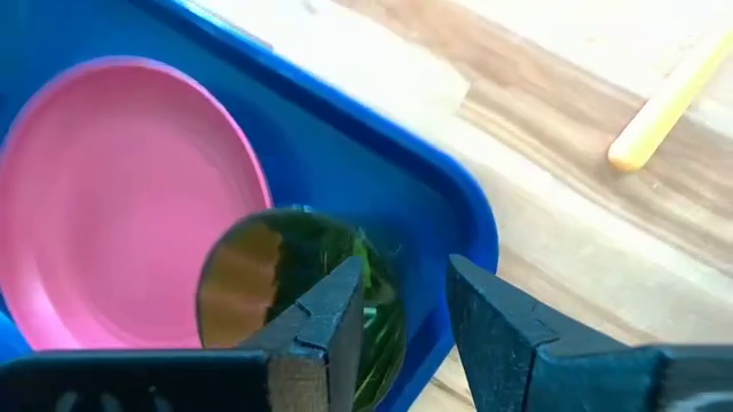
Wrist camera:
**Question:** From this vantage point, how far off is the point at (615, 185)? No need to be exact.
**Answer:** 9 in

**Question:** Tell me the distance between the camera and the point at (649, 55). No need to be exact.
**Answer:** 8 in

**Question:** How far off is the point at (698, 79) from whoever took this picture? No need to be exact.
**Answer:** 8 in

